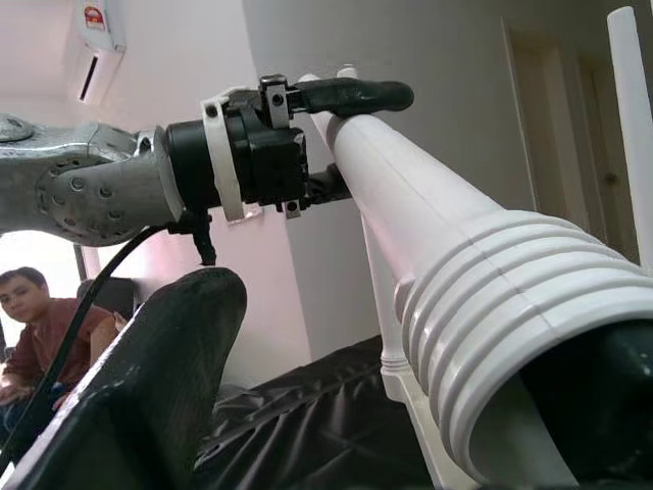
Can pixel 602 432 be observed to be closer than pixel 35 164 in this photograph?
Yes

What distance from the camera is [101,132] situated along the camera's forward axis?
0.205m

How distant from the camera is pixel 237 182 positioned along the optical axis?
20.8 cm

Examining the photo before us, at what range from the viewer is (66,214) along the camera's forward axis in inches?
7.81

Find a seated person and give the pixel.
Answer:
(35,326)

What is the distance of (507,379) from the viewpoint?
8.3 centimetres

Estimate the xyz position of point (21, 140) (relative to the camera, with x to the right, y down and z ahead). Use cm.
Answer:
(-15.0, -4.9, 19.9)

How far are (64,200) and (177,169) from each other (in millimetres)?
54

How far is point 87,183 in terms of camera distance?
19.4 cm

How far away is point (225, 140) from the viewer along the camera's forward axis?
0.202m

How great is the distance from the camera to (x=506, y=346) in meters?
0.083

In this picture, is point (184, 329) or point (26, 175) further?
point (26, 175)

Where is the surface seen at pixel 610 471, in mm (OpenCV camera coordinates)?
(48, 39, 69)

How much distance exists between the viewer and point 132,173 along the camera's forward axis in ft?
0.636

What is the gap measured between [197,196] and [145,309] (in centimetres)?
14.3

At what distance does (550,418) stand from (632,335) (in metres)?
0.021

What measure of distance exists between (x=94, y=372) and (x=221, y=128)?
0.531ft

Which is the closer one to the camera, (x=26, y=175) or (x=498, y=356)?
(x=498, y=356)
